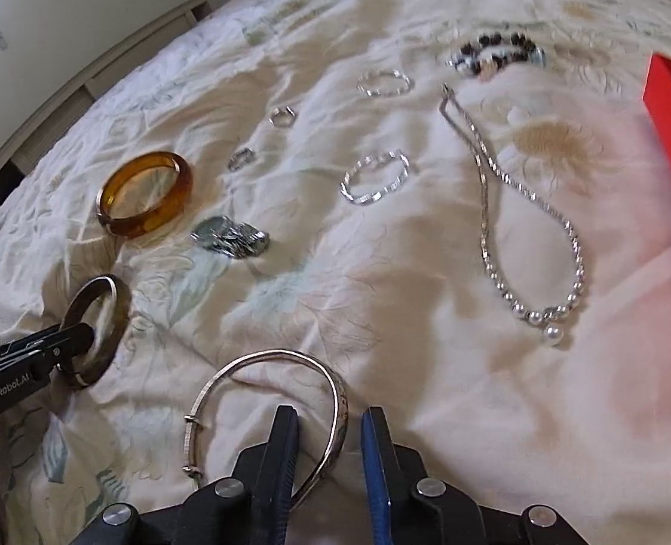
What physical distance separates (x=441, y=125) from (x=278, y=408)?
7.10 inches

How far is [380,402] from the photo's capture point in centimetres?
11.6

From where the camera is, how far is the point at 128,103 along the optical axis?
0.512 meters

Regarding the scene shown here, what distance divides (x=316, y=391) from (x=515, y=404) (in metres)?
0.068

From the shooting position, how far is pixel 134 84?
2.141 ft

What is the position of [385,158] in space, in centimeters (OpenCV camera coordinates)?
(2.7, -6.4, 19.7)

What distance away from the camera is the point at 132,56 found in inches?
52.53

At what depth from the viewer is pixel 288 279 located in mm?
164

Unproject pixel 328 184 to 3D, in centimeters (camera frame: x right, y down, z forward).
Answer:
(-0.3, -4.8, 19.7)

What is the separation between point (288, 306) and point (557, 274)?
0.110 m

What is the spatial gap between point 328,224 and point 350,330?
0.067 meters

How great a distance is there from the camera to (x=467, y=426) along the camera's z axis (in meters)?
0.106

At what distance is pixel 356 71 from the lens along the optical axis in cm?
27.6

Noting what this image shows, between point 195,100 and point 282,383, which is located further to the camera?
point 195,100

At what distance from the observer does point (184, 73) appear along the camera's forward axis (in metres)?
0.403

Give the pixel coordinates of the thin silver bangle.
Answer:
[273,412]

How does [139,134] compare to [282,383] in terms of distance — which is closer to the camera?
[282,383]

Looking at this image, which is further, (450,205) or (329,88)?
(329,88)
